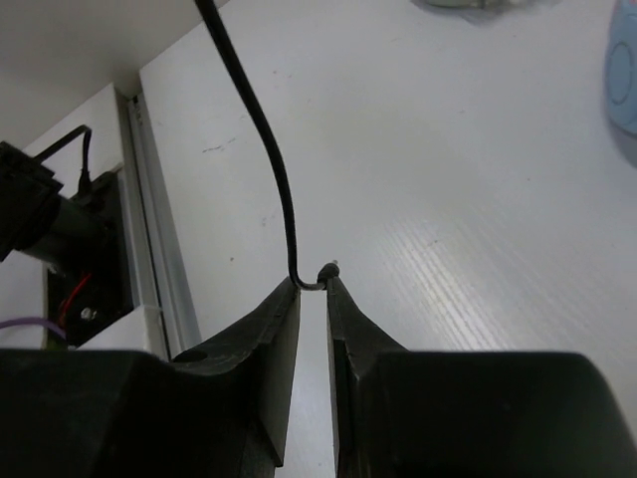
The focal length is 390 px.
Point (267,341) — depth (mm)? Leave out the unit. 85
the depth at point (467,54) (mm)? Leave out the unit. 320
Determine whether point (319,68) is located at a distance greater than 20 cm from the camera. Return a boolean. true
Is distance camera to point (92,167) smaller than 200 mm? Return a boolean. false
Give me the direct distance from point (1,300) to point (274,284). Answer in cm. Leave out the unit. 35.4
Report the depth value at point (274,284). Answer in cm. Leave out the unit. 29.4
